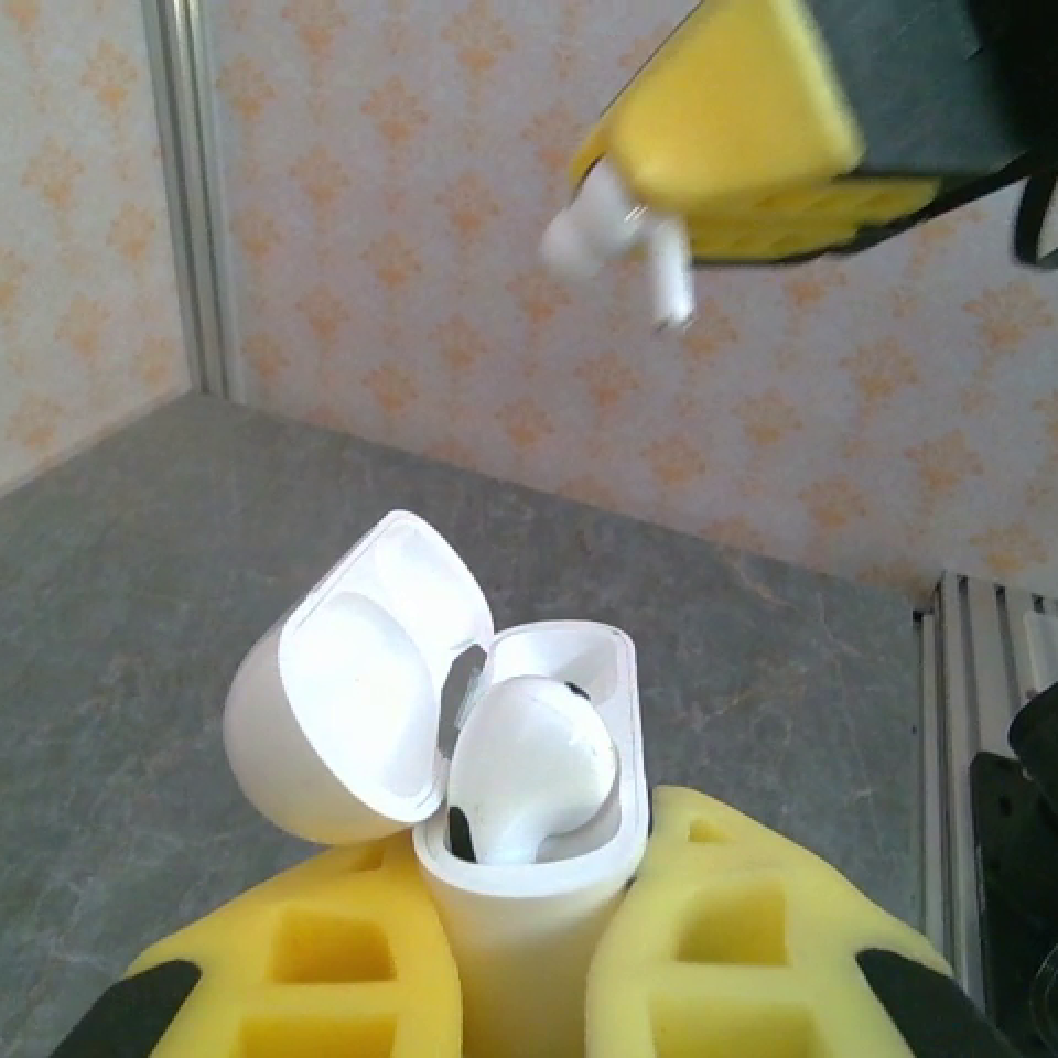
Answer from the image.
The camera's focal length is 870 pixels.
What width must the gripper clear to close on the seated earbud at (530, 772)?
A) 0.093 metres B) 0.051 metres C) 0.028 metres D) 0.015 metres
D
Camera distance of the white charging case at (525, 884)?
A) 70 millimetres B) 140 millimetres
A
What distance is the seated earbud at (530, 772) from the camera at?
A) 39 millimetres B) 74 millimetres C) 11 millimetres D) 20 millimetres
B
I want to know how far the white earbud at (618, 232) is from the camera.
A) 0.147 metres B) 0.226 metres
A
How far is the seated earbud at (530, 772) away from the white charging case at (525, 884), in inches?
0.4 inches
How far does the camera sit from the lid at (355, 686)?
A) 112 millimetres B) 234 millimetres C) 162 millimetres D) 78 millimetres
D
